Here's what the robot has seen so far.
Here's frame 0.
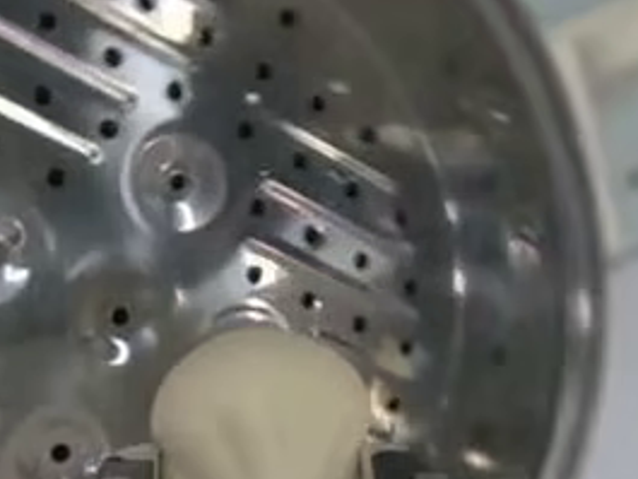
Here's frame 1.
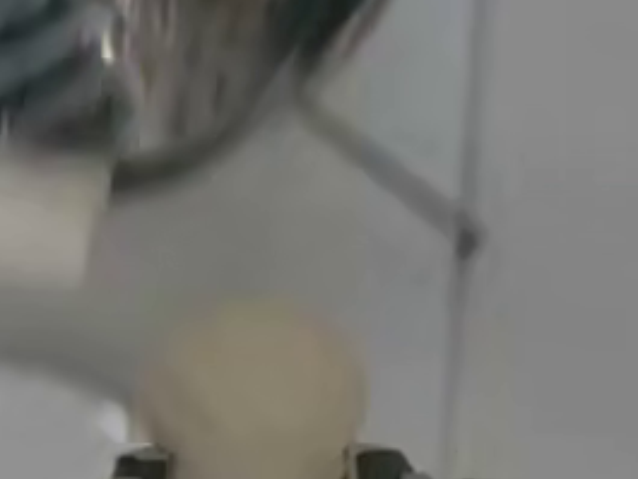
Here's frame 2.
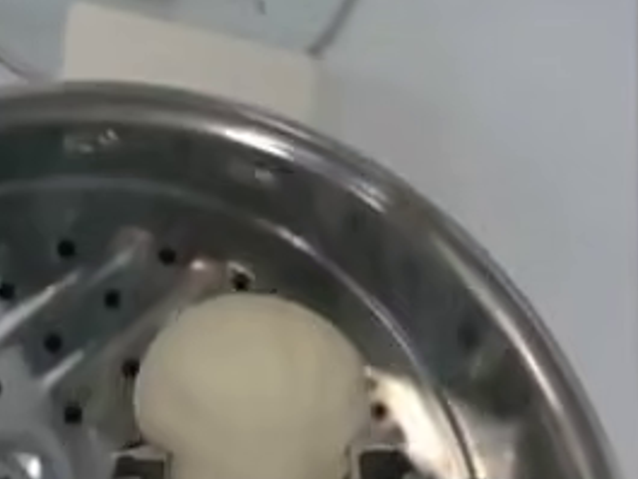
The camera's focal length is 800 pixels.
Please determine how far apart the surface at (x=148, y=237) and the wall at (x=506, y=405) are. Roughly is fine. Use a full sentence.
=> From the surface at (x=148, y=237) to the wall at (x=506, y=405) it is 129mm.
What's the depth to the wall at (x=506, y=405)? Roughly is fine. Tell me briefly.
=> The wall at (x=506, y=405) is at a depth of 251mm.
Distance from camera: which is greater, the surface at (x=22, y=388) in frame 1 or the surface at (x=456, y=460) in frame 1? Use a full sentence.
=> Seen from the camera, of the surface at (x=22, y=388) in frame 1 and the surface at (x=456, y=460) in frame 1 the further one is the surface at (x=456, y=460) in frame 1.
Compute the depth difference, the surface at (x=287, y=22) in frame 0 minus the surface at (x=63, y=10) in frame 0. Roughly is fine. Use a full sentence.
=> Taking the surface at (x=63, y=10) in frame 0 as the reference, the surface at (x=287, y=22) in frame 0 is farther away by 40mm.
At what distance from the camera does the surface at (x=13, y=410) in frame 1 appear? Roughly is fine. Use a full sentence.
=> The camera sees the surface at (x=13, y=410) in frame 1 at a depth of 419mm.
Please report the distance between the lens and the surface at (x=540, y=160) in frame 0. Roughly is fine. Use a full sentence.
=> The distance from the camera to the surface at (x=540, y=160) in frame 0 comes out to 278mm.
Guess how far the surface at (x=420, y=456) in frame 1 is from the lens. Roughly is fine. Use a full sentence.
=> The photo places the surface at (x=420, y=456) in frame 1 at a depth of 539mm.
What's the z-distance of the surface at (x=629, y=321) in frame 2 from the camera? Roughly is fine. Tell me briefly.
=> The depth of the surface at (x=629, y=321) in frame 2 is 506mm.
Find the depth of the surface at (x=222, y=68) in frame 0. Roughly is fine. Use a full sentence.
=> Along the camera's viewing axis, the surface at (x=222, y=68) in frame 0 is 290mm out.
